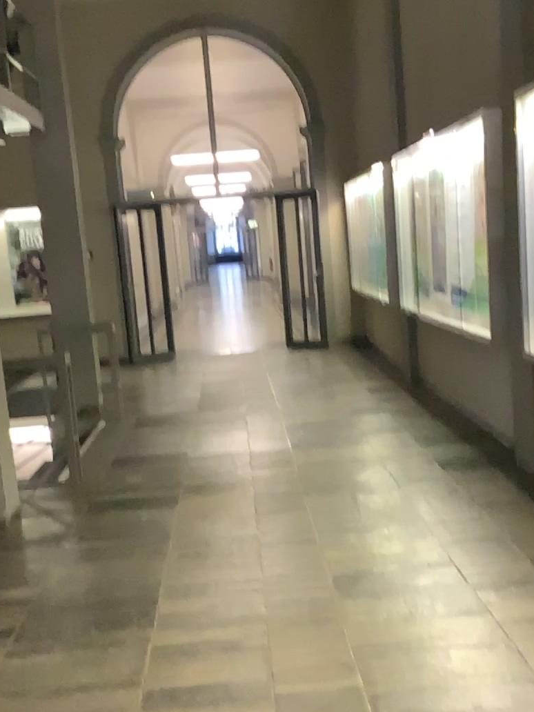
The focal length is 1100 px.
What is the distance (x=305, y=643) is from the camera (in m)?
4.01

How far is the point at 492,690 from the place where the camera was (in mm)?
3496

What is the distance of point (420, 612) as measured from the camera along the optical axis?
4.21 metres

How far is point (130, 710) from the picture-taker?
11.7 feet

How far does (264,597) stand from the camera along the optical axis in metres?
4.47

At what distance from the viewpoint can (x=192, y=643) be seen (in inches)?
161
